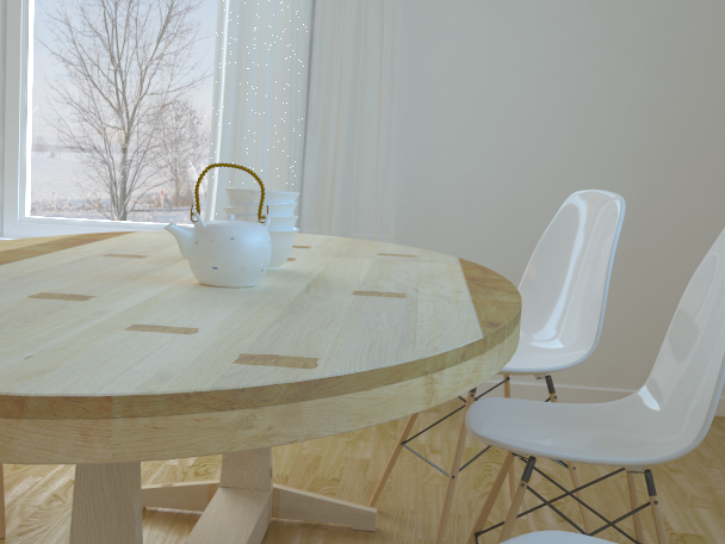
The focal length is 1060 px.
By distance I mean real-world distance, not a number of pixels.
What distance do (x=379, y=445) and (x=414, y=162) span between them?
49.7 inches

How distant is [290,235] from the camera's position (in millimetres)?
2084

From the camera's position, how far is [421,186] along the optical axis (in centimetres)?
430

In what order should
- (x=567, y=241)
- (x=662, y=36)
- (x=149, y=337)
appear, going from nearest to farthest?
(x=149, y=337) → (x=567, y=241) → (x=662, y=36)

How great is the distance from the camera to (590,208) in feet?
9.28

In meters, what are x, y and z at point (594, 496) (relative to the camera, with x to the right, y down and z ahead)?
(0.68, 0.66, 3.16)

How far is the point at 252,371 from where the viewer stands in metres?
1.12

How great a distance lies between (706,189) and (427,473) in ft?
5.76

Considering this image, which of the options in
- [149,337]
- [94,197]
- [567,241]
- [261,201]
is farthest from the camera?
[94,197]

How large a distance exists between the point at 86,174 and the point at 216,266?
9.48ft

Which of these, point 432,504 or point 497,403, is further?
point 432,504

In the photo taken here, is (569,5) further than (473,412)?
Yes

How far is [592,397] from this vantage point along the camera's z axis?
4336mm

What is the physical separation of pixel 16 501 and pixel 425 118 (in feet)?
7.44

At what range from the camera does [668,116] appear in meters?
4.21

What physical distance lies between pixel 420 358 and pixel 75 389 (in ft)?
1.42

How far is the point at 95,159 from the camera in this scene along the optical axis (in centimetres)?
446

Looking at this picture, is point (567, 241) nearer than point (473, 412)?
No

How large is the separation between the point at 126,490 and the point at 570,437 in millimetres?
945

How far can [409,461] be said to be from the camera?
3.40 metres

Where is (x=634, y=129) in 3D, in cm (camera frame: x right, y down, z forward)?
(106, -56, 422)

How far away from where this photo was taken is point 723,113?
4.20 meters

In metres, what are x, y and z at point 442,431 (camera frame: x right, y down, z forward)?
(0.28, 0.57, 3.80)
